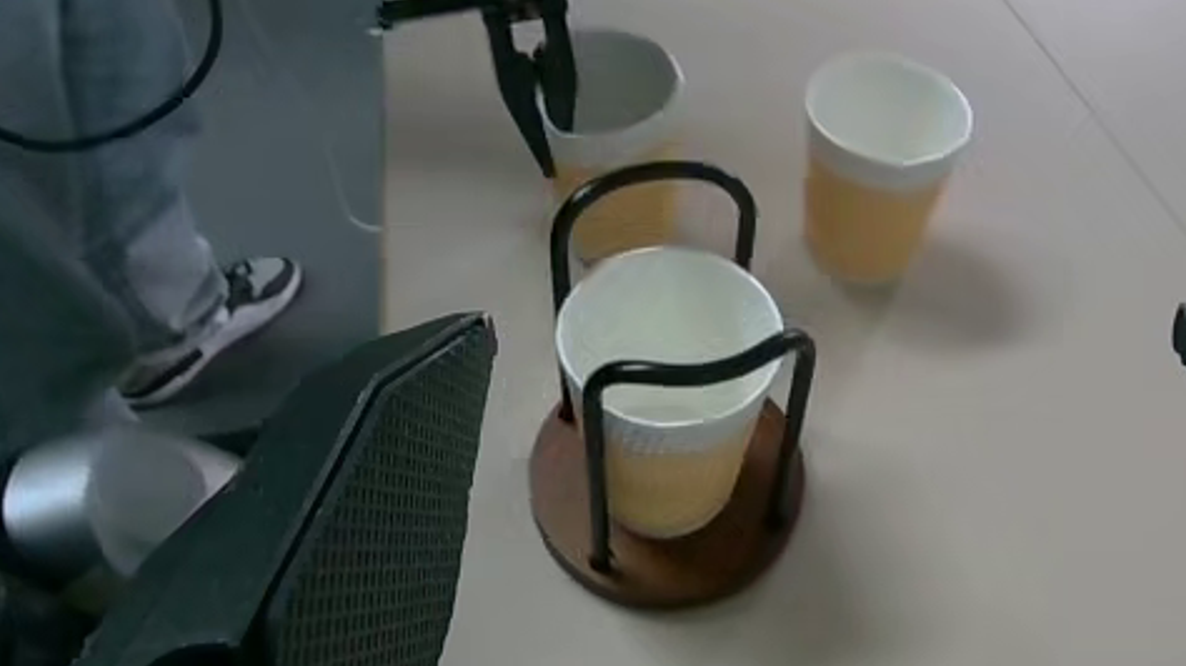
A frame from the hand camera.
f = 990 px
> Please tell me how long the cup at (x=889, y=118) is. [cm] Digits only.
10.1
> Determine the physical width of the cup at (x=889, y=118). [cm] Digits only.
6.0
> Depth to the cup at (x=889, y=118), please. [cm] Digits only.
44.6
